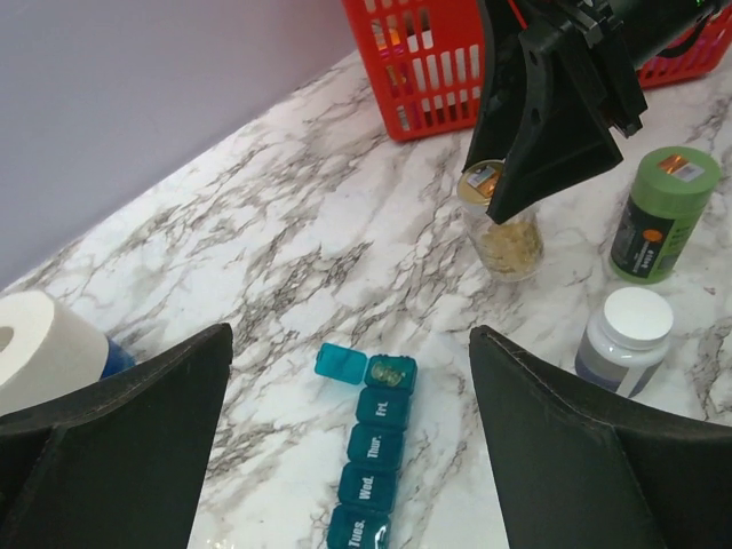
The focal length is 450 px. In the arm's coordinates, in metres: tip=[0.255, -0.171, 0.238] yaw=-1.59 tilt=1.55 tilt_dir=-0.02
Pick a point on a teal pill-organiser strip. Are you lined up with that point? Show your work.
Teal pill-organiser strip: at (367, 488)
Where the gripper would land if lowered vertically: (431, 497)
Error right in the image ≈ -0.041 m
Error up in the image ≈ 0.002 m
Image right, in the arm's axes = (cos(yaw), sin(yaw)) = (cos(-1.59), sin(-1.59)) = (-0.019, -1.000)
Image up, in the arm's axes = (-sin(yaw), cos(yaw)) = (1.000, -0.019)
Move = error right · image right + error up · image up = -0.041 · (-0.019, -1.000) + 0.002 · (1.000, -0.019) = (0.003, 0.041) m
Goal = tip + move = (0.255, -0.171) + (0.003, 0.041) = (0.258, -0.130) m
Length of the move = √(0.003² + 0.041²) = 0.041 m
Lined up (within 0.02 m)? 0.041 ≥ 0.02, so no
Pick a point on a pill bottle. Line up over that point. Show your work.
Pill bottle: at (623, 348)
Where the gripper would land if lowered vertically: (431, 497)
Error right in the image ≈ 0.134 m
Error up in the image ≈ 0.061 m
Image right, in the arm's axes = (cos(yaw), sin(yaw)) = (cos(-1.59), sin(-1.59)) = (-0.019, -1.000)
Image up, in the arm's axes = (-sin(yaw), cos(yaw)) = (1.000, -0.019)
Move = error right · image right + error up · image up = 0.134 · (-0.019, -1.000) + 0.061 · (1.000, -0.019) = (0.058, -0.135) m
Goal = tip + move = (0.255, -0.171) + (0.058, -0.135) = (0.313, -0.306) m
Length of the move = √(0.058² + (-0.135)²) = 0.147 m
Lined up to begin with (within 0.02 m)? 0.147 ≥ 0.02, so no
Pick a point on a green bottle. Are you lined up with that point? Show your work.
Green bottle: at (677, 177)
Where the gripper would land if lowered vertically: (431, 497)
Error right in the image ≈ 0.198 m
Error up in the image ≈ 0.166 m
Image right, in the arm's axes = (cos(yaw), sin(yaw)) = (cos(-1.59), sin(-1.59)) = (-0.019, -1.000)
Image up, in the arm's axes = (-sin(yaw), cos(yaw)) = (1.000, -0.019)
Move = error right · image right + error up · image up = 0.198 · (-0.019, -1.000) + 0.166 · (1.000, -0.019) = (0.162, -0.201) m
Goal = tip + move = (0.255, -0.171) + (0.162, -0.201) = (0.417, -0.372) m
Length of the move = √(0.162² + (-0.201)²) = 0.258 m
Lined up (within 0.02 m)? 0.258 ≥ 0.02, so no
